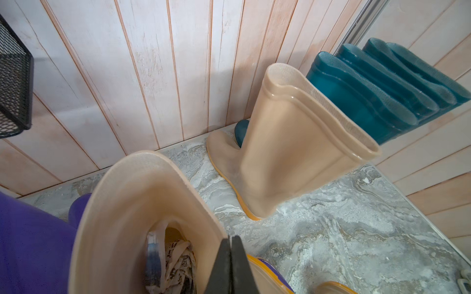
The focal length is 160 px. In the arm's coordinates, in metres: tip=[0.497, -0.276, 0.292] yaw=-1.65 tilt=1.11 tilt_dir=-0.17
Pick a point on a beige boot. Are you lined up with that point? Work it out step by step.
Beige boot: at (305, 144)
Where the gripper would land if lowered straight down: (208, 268)
Gap right in the image ≈ 0.098 m
Gap up in the image ≈ 0.108 m
Image right, in the arm's axes = (cos(yaw), sin(yaw)) = (cos(-1.65), sin(-1.65)) = (-0.079, -0.997)
Image up, in the arm's axes = (-sin(yaw), cos(yaw)) = (0.997, -0.079)
Move = gap right × image right + gap up × image up = 0.098 × (-0.079, -0.997) + 0.108 × (0.997, -0.079) = (0.100, -0.106) m
New position = tip + move = (0.497, -0.276) + (0.100, -0.106) = (0.597, -0.382) m
Length of the move = √(0.100² + (-0.106)²) = 0.146 m
Lined up (within 0.02 m)? 0.146 ≥ 0.02, so no
